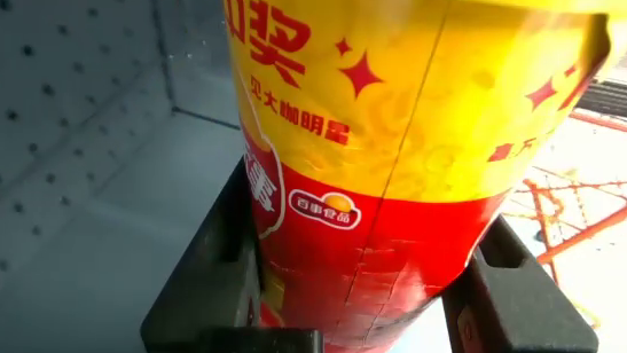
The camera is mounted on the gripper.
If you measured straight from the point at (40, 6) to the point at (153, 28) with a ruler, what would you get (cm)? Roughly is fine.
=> 9
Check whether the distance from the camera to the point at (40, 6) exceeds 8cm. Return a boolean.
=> true
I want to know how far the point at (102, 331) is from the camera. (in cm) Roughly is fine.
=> 21
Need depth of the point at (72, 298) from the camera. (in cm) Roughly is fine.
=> 22
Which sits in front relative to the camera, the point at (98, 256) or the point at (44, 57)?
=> point at (44, 57)
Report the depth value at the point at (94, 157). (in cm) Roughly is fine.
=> 26
